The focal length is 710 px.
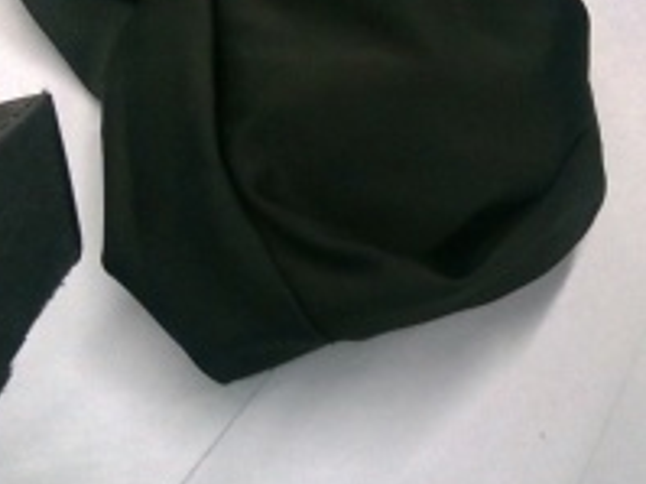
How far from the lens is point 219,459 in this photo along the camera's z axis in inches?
7.73

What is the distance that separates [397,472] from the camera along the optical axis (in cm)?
20.2

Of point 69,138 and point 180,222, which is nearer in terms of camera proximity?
point 180,222

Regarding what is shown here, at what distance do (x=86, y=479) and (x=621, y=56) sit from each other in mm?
253

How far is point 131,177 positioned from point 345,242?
6.1cm

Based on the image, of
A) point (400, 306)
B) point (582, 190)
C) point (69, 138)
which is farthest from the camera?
point (69, 138)

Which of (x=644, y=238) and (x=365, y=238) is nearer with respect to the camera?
(x=365, y=238)

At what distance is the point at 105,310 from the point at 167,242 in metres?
0.039

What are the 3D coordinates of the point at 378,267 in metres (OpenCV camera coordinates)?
(0.014, 0.006, 0.175)

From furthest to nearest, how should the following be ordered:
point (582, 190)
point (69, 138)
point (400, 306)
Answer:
point (69, 138) > point (582, 190) > point (400, 306)

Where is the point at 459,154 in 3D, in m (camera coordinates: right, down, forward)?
(0.036, -0.023, 0.184)

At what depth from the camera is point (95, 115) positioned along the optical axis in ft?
0.774

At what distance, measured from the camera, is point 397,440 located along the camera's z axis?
206 millimetres

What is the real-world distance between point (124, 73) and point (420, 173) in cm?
9.1

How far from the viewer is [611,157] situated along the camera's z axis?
0.862 ft

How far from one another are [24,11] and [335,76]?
5.20 inches

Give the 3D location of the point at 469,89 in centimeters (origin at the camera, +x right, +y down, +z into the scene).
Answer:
(3.9, -4.1, 18.4)

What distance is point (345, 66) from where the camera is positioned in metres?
0.183

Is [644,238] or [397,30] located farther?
[644,238]

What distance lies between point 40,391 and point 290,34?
4.61 inches

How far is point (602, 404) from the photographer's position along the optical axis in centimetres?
22.0

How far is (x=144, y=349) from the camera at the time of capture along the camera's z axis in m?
0.206

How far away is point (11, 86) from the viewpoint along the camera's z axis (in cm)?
23.5
